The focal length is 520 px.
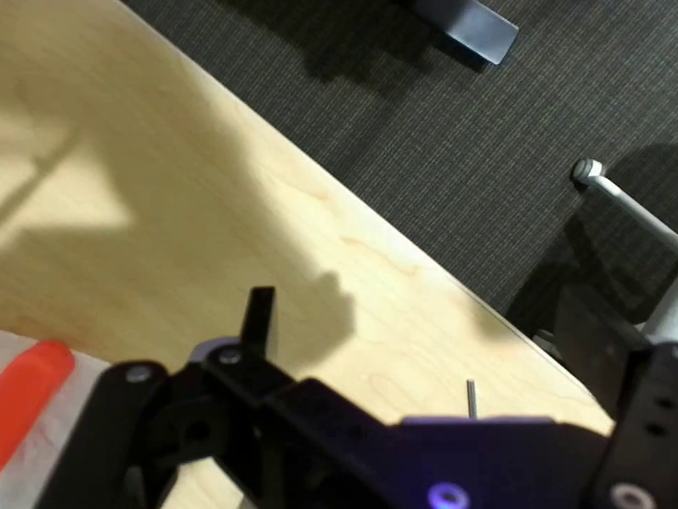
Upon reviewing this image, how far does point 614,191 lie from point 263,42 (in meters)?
0.773

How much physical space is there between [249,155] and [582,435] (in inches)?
11.72

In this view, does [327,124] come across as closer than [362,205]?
No

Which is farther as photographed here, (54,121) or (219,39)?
(219,39)

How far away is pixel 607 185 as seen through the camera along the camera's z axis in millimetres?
1053

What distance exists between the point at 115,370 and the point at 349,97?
1051 millimetres

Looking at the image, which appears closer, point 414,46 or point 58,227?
point 58,227

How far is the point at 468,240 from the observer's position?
112.4 centimetres

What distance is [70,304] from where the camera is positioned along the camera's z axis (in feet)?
1.204

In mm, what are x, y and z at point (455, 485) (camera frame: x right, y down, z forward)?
(16, 32, 72)

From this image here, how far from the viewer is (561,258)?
1134 millimetres

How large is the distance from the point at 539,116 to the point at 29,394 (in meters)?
1.066

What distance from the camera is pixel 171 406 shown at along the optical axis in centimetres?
10.7

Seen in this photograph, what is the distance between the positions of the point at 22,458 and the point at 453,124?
0.963 metres

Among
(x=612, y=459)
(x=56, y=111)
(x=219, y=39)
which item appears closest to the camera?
(x=612, y=459)

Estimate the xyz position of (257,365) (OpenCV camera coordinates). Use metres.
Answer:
(-0.018, 0.024, 0.111)

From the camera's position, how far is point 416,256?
0.365m

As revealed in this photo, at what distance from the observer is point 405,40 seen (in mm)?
1083

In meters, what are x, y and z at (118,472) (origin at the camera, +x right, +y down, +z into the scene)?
(-0.035, 0.034, 0.080)

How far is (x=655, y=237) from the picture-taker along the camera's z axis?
44.72 inches

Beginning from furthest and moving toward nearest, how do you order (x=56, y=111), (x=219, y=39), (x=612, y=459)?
(x=219, y=39) > (x=56, y=111) > (x=612, y=459)

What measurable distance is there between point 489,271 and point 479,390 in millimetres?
788

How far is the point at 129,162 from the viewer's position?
1.161ft
